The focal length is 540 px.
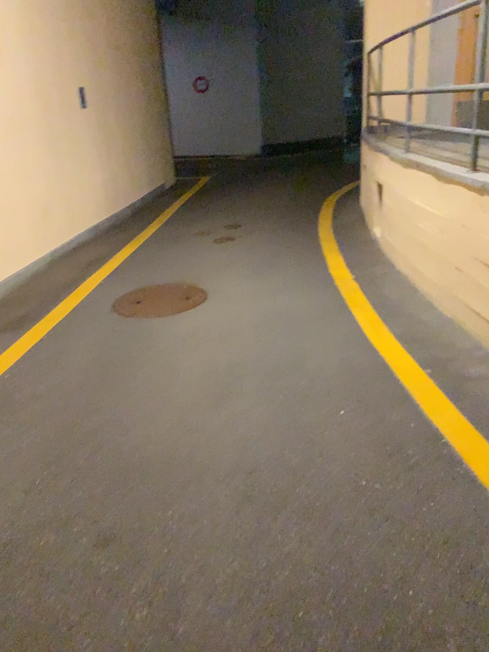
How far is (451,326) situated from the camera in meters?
3.38

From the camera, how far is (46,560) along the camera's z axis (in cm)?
186

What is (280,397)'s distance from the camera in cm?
277

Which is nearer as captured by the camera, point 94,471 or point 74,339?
point 94,471

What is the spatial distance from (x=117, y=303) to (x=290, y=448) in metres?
2.39

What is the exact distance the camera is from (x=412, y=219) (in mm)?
3955

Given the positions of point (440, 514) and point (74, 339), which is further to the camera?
point (74, 339)

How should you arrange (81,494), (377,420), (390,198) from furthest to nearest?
(390,198)
(377,420)
(81,494)

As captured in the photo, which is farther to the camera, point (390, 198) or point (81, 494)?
point (390, 198)

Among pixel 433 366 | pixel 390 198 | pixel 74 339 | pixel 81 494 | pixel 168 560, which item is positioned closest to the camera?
pixel 168 560

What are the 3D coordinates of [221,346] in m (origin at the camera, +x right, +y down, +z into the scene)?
(-0.14, 0.17, 3.40)

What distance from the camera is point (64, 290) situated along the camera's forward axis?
15.2 ft

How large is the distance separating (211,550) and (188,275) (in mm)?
3240

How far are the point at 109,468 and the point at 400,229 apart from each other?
3.02m

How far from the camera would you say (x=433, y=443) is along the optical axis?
7.60 ft

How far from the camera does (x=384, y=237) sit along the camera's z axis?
15.5ft

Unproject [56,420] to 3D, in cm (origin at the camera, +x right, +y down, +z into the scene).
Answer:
(-95, 51, 273)

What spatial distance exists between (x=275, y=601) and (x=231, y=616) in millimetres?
139

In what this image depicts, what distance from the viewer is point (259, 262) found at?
500 centimetres

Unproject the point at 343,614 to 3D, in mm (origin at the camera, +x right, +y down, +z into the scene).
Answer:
(297, 872, 1596)

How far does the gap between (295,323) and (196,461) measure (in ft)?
5.08

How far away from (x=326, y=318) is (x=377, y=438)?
1.40 metres

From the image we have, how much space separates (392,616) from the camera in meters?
1.58
